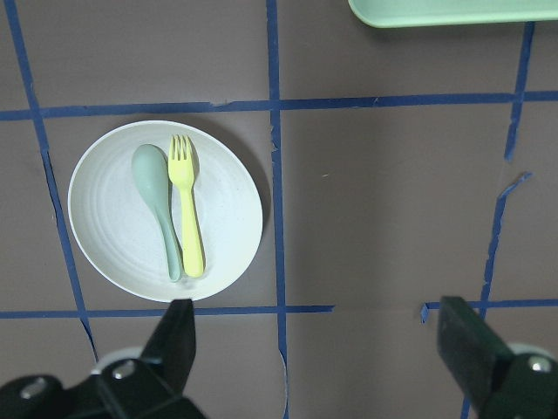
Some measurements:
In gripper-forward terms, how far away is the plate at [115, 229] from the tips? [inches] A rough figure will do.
Approximately 11 in.
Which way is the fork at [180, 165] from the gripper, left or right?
Left for the fork at [180, 165].
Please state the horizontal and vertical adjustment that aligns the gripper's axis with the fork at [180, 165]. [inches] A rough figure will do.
Go 5 in left and 1 in up.
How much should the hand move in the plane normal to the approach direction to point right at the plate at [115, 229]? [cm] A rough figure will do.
It's 20 cm left and 4 cm down.
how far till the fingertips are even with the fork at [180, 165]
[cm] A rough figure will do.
Roughly 25 cm ahead of the tips.
